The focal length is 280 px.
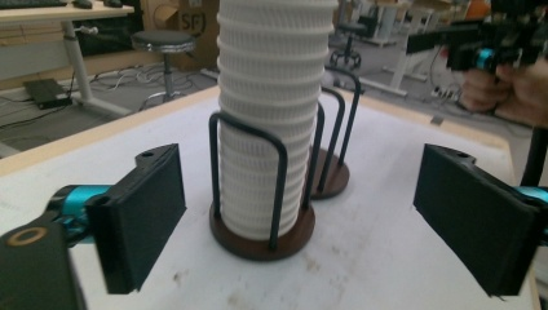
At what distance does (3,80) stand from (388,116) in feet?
8.206

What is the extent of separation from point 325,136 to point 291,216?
0.228m

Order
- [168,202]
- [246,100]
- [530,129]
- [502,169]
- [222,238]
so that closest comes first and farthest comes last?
[168,202], [246,100], [222,238], [502,169], [530,129]

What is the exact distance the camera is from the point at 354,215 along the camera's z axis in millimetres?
313

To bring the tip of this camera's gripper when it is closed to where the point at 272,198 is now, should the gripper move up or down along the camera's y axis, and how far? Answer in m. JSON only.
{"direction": "down", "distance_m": 0.028}

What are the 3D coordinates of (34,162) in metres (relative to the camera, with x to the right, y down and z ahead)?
(-0.297, 0.009, 0.344)

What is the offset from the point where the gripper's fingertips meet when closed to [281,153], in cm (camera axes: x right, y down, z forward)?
(-0.5, -0.9, 7.6)

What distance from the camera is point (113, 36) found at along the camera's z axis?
2.351m

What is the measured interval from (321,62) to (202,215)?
194 millimetres

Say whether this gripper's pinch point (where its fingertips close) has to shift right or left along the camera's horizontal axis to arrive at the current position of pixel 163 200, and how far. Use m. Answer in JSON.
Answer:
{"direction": "left", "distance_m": 0.043}

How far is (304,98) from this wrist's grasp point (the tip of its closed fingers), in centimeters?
9.2

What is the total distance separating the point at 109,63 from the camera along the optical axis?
94.16 inches

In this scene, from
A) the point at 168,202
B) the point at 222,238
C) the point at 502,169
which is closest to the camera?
the point at 168,202

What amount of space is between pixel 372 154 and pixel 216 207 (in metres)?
0.265

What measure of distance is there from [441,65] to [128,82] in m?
3.319

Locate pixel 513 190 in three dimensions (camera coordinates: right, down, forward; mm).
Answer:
(58, 9, 68)

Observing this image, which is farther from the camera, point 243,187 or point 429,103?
point 429,103

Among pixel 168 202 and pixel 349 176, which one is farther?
pixel 349 176

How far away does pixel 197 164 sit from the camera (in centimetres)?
36.5

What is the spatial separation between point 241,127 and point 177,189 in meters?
0.101

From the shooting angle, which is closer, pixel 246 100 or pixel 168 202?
pixel 168 202

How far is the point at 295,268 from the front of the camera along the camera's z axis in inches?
9.83

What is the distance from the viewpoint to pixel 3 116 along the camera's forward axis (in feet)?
5.366

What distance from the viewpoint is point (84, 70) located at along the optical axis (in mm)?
1667

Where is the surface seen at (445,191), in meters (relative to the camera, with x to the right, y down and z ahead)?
(0.053, 0.011, 0.086)

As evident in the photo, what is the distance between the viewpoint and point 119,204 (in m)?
0.063

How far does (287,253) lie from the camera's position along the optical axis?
252mm
